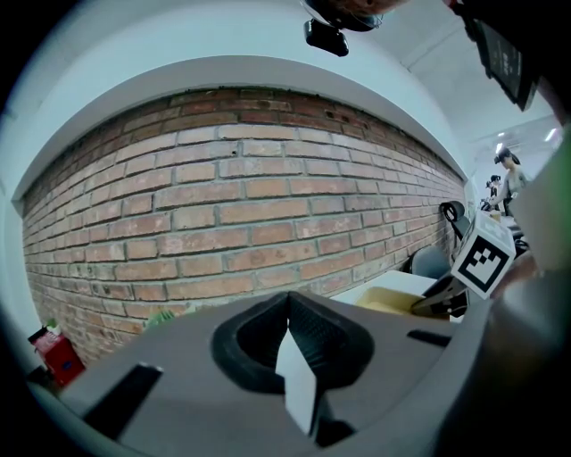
**how far away is the point at <294, 246> from the camera in this shot
Measure in cm.**
About 34.6cm from the camera.

**Where along the depth axis is the point at <217, 235>, counting from the camera? Measure in cm.**
I'd estimate 29.9cm.

**Identify whichever of the point at <186, 277> and the point at <288, 161> lies farther from the camera.**
That would be the point at <288, 161>.

**Of the two, the point at <215, 249> and the point at <327, 234>, which one is farther back?**
It's the point at <327, 234>.

**What's the camera depth reading for the point at <364, 160>? Measure in cm.**
Depth: 42.9cm.

**what's the real distance the point at <364, 160> to the point at <217, 235>
Measure in cm.**
I get 54.5cm.

**Please compute the straight-line distance between the point at <327, 234> and the point at <215, 249>. Measure in cm.**
roughly 29.8cm

